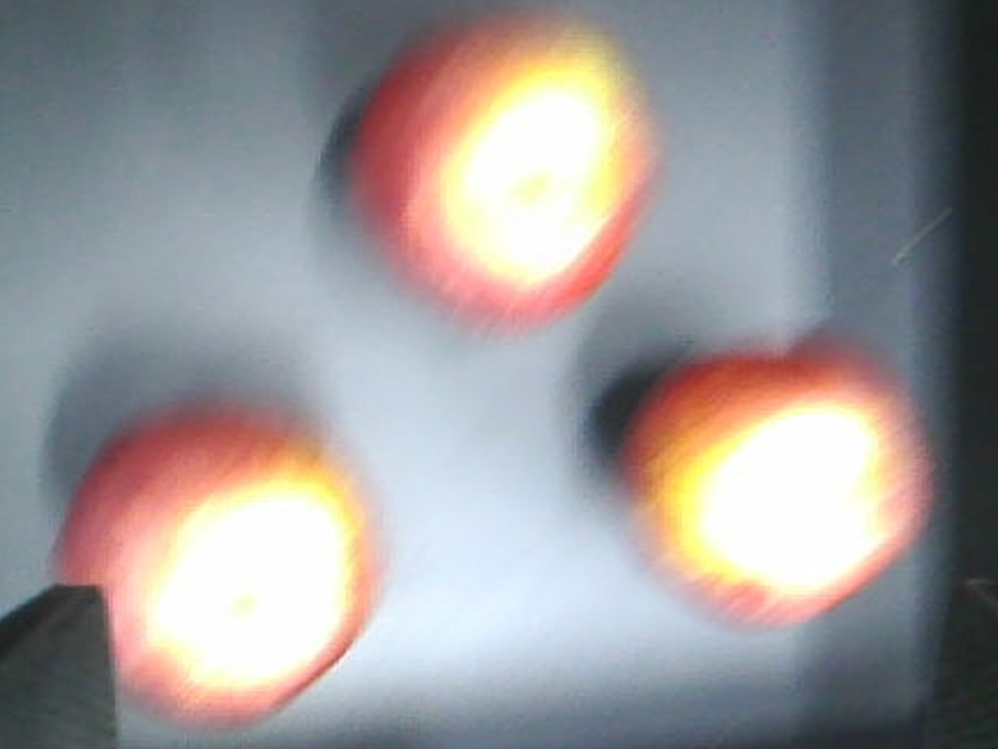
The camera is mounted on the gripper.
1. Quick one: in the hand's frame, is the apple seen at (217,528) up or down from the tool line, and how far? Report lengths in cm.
4.5 down
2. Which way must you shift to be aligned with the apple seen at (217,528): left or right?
left
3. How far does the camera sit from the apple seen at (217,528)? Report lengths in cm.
24.2
